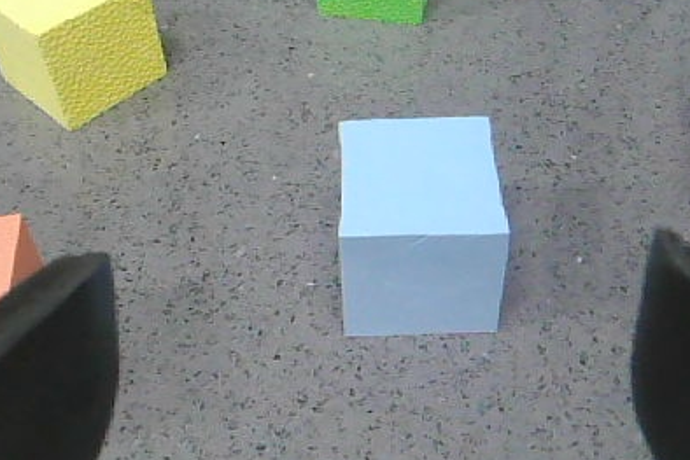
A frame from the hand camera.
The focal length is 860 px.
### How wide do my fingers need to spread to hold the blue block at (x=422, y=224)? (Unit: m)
0.058

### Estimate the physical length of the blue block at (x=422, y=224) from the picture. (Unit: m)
0.084

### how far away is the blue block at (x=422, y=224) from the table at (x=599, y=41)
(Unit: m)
0.215

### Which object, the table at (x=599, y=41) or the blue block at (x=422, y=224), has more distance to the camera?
table

